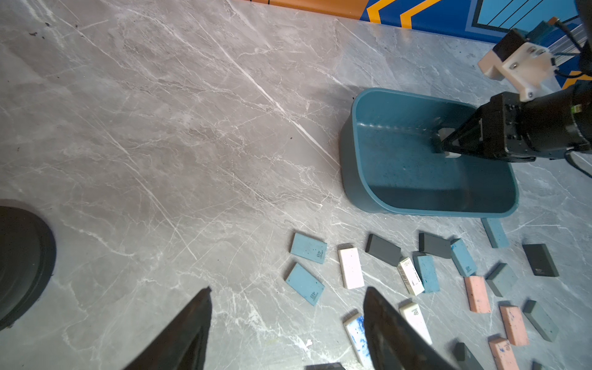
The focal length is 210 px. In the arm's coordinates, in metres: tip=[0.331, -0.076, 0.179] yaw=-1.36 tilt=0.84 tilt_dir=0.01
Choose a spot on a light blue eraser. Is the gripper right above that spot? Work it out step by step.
Light blue eraser: pixel (461, 256)
Going straight down, the gripper lands at: (259, 277)
Error right in the image ~ 0.290 m
Error up in the image ~ 0.022 m
Image right, in the arm's axes = (cos(yaw), sin(yaw)) = (cos(-1.36), sin(-1.36)) = (0.209, -0.978)
Image up, in the arm's axes = (-sin(yaw), cos(yaw)) = (0.978, 0.209)
Move = error right * image right + error up * image up = 0.290 * (0.209, -0.978) + 0.022 * (0.978, 0.209) = (0.082, -0.279) m
Target = tip + move = (0.331, -0.076) + (0.082, -0.279) = (0.413, -0.355) m
Length of the move = sqrt(0.082**2 + (-0.279)**2) = 0.291 m
Lined up (within 0.02 m)? 0.291 >= 0.02, so no
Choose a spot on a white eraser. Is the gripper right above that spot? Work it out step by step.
White eraser: pixel (348, 255)
Going straight down, the gripper lands at: (259, 277)
Error right in the image ~ 0.112 m
Error up in the image ~ 0.023 m
Image right, in the arm's axes = (cos(yaw), sin(yaw)) = (cos(-1.36), sin(-1.36)) = (0.209, -0.978)
Image up, in the arm's axes = (-sin(yaw), cos(yaw)) = (0.978, 0.209)
Move = error right * image right + error up * image up = 0.112 * (0.209, -0.978) + 0.023 * (0.978, 0.209) = (0.046, -0.105) m
Target = tip + move = (0.331, -0.076) + (0.046, -0.105) = (0.377, -0.181) m
Length of the move = sqrt(0.046**2 + (-0.105)**2) = 0.115 m
Lined up (within 0.02 m)? 0.115 >= 0.02, so no
